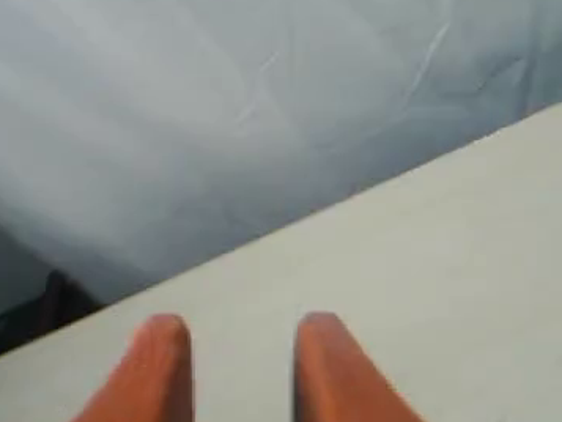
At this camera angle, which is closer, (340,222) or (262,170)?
(340,222)

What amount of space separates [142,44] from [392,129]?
25.1 centimetres

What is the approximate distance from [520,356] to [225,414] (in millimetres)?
212

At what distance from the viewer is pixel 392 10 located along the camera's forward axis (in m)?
0.65

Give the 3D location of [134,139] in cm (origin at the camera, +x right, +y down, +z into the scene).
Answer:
(-13.7, -6.7, 71.6)

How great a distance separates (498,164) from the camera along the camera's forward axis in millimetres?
633

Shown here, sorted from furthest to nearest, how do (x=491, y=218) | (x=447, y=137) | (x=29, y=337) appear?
(x=29, y=337), (x=447, y=137), (x=491, y=218)

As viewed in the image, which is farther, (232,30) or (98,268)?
(98,268)

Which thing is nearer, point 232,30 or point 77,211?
point 232,30

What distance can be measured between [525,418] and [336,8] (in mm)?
351

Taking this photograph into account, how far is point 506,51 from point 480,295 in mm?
259

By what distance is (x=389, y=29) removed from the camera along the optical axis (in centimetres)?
66.7

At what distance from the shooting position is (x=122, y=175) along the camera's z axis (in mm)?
750

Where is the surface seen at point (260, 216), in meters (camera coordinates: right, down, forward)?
(-0.021, 0.006, 0.806)

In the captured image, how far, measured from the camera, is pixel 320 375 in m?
0.10

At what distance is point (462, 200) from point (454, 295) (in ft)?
0.32

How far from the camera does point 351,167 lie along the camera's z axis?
767mm

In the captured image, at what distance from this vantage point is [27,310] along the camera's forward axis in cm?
87.6

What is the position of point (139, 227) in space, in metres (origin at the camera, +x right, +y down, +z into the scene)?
(-0.149, 0.017, 0.806)

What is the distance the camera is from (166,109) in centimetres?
69.6

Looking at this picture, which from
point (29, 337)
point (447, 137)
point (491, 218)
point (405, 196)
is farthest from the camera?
point (29, 337)

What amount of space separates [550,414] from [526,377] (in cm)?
2.9

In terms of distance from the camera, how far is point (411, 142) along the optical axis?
0.75m
